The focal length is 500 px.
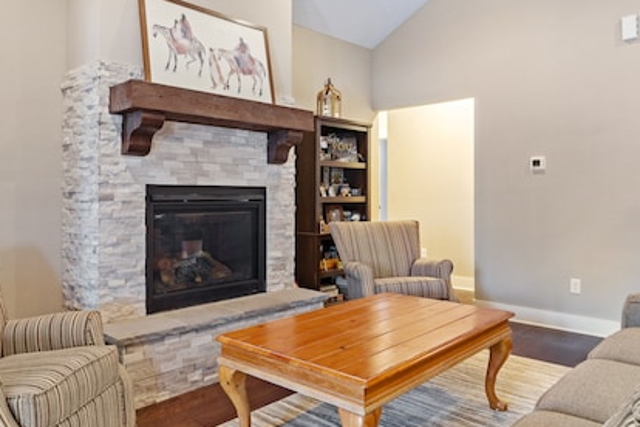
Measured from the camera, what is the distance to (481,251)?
4.71 m

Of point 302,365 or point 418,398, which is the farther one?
point 418,398

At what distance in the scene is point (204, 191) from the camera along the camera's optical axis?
3.48 metres

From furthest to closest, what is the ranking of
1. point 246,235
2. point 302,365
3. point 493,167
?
1. point 493,167
2. point 246,235
3. point 302,365

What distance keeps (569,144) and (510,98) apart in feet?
2.14

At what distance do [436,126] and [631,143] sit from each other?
2.48 meters

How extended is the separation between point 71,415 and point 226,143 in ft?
7.24

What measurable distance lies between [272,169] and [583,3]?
286 centimetres

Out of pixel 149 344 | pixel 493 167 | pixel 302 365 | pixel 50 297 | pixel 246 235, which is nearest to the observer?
pixel 302 365

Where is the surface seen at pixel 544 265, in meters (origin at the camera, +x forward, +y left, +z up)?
(4.34, -1.92, -0.44)

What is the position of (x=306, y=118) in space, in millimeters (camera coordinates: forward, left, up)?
(3782, 105, 727)

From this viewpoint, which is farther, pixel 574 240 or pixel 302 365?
pixel 574 240

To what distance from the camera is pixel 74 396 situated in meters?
1.81

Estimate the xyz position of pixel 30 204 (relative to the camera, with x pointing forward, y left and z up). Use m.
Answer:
(3.11, 1.86, 0.05)

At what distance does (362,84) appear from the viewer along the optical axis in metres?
5.39

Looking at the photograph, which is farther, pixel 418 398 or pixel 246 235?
pixel 246 235

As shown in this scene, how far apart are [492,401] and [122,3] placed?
10.2 feet

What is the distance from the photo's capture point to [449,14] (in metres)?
4.84

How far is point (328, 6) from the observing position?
4607 mm

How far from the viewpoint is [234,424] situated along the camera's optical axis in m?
2.41

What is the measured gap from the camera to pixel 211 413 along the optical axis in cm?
256

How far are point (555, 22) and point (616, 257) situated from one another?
1.99 metres

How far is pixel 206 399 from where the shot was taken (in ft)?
9.00
